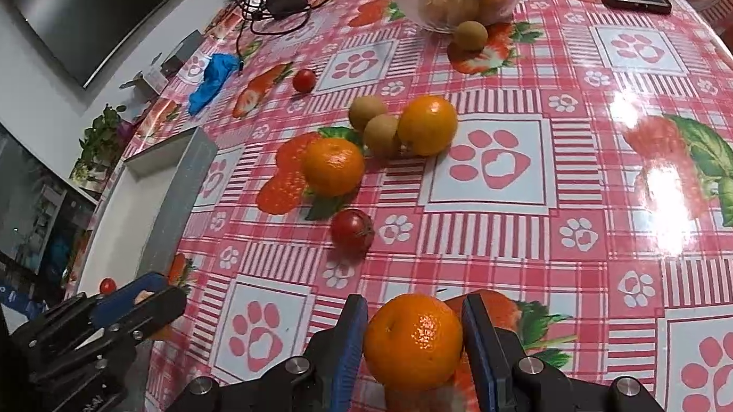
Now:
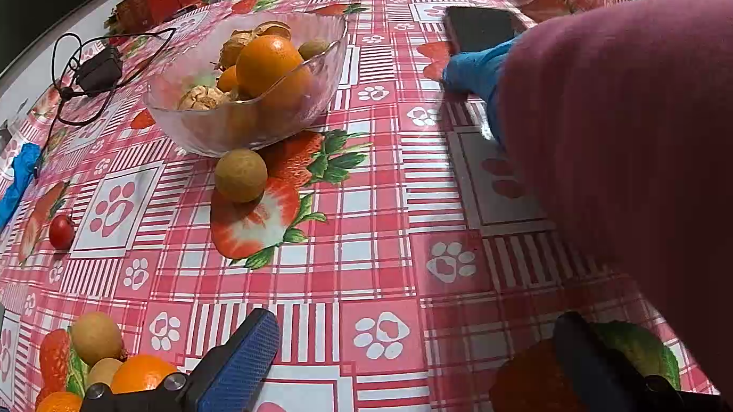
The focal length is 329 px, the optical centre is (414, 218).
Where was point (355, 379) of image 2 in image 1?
[551, 119]
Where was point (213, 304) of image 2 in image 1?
[461, 92]
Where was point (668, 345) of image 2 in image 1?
[726, 141]
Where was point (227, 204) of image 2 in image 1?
[461, 51]
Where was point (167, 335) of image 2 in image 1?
hidden
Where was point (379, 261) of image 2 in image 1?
[559, 75]
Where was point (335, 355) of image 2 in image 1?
[539, 109]
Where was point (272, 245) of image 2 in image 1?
[496, 66]
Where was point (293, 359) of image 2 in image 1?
[515, 111]
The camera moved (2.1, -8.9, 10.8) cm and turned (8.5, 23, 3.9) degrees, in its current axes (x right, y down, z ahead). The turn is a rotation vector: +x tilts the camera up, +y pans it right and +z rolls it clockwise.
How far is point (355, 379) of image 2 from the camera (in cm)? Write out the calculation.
Match in image 1: (551, 119)
Lens distortion: too large to triangulate
Depth ≈ 10.1 cm
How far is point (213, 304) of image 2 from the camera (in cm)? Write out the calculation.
Match in image 1: (461, 92)
Lens distortion: too large to triangulate
Depth ≈ 11.4 cm
